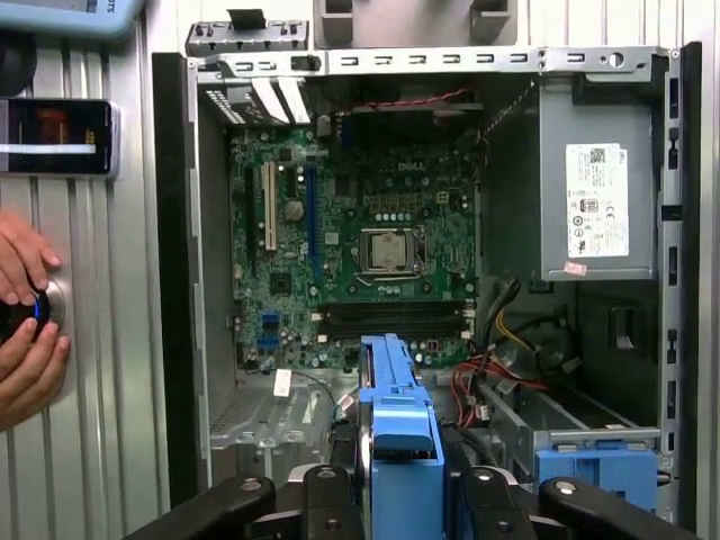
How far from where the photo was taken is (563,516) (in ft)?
0.331

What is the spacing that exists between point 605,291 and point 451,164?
0.612 ft

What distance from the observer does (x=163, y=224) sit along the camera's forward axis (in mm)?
290

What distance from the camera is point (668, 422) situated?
30.3 cm

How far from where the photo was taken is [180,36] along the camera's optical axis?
45.3 cm

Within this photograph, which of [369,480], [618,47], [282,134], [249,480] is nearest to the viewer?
[249,480]

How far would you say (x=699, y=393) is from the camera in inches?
11.78

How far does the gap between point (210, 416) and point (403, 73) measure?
292 mm

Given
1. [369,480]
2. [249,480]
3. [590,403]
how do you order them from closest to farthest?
[249,480]
[369,480]
[590,403]

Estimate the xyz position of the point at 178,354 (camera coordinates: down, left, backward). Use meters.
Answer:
(0.053, 0.120, -0.293)

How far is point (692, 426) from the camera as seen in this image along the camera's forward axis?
0.301 m

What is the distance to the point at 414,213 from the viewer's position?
444 millimetres

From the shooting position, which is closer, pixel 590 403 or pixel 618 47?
pixel 618 47

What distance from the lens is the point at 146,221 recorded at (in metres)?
0.461

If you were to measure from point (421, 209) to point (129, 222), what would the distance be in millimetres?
301

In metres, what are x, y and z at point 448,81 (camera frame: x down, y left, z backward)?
(-0.131, -0.060, -0.300)

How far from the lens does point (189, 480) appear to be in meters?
0.296

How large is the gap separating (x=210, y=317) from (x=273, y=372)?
0.098 m

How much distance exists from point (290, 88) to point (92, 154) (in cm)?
25.5

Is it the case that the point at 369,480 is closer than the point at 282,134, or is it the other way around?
the point at 369,480

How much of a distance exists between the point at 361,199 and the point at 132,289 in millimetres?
257

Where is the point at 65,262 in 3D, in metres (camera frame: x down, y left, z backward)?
(-0.013, 0.307, -0.461)

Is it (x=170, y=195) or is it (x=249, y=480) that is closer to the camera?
(x=249, y=480)
